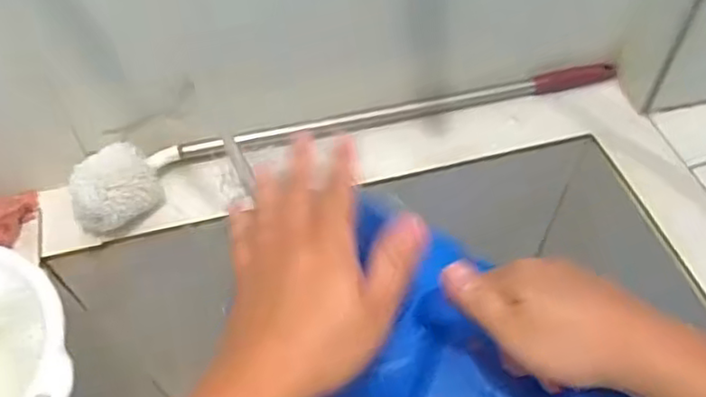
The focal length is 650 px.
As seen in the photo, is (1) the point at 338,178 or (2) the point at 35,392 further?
(2) the point at 35,392

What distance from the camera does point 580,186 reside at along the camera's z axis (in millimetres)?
778

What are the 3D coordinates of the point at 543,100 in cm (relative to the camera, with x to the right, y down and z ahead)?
(21.6, -11.1, 73.7)

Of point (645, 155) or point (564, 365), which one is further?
point (645, 155)

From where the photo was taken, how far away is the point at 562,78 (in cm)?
74.0

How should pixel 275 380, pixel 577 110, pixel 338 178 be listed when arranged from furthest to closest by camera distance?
1. pixel 577 110
2. pixel 338 178
3. pixel 275 380

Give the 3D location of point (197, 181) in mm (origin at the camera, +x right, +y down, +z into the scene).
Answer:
(-159, -17, 665)

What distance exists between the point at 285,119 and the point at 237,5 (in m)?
0.12

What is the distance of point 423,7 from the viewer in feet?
2.01

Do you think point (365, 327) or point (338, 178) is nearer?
point (365, 327)

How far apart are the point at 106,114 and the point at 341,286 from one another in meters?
0.37

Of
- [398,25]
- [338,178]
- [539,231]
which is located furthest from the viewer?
[539,231]

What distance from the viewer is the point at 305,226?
15.32 inches

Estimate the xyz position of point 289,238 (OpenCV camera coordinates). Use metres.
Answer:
(-0.038, 0.024, 0.388)

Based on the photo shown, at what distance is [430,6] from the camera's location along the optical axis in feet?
2.01

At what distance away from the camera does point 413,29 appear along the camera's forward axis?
2.051 ft

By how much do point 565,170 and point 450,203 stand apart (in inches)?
6.23

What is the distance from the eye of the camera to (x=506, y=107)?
709 mm

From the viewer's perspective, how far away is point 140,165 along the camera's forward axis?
0.63m

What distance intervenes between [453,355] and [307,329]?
0.530 ft

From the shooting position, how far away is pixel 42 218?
0.65 meters

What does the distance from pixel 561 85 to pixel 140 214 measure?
0.48 m

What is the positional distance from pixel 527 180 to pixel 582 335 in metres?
0.47
